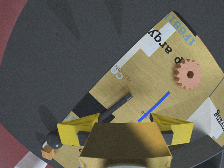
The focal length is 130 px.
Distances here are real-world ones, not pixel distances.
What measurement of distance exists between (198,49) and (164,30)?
7.9 centimetres

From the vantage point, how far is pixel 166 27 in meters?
0.200

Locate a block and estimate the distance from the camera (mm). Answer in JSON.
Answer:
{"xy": [48, 152], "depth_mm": 240}

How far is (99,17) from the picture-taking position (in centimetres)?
21.0

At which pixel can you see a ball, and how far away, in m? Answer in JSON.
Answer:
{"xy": [54, 140], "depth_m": 0.218}

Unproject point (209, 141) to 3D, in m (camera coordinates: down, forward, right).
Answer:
(0.130, 0.198, 0.213)

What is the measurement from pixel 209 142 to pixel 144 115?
0.552ft

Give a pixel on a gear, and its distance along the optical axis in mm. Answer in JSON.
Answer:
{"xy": [183, 74], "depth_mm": 195}

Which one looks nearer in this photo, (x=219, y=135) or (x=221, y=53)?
(x=221, y=53)

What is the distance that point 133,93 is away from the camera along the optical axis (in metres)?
0.224

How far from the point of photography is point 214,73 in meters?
0.202

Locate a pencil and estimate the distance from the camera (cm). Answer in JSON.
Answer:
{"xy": [116, 106], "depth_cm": 22.0}

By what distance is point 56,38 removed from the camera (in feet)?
0.733

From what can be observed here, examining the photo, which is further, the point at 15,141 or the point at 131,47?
the point at 15,141

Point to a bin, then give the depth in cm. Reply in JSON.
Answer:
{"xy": [198, 155], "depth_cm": 18.4}

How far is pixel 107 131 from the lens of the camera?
3.36 inches

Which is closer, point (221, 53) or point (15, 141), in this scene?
point (221, 53)

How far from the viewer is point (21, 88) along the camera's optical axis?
248mm

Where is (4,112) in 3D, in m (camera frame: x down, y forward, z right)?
(0.082, 0.269, -0.320)

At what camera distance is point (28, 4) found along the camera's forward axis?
217mm

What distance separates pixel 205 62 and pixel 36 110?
1.242ft

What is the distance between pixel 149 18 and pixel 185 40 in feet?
0.266
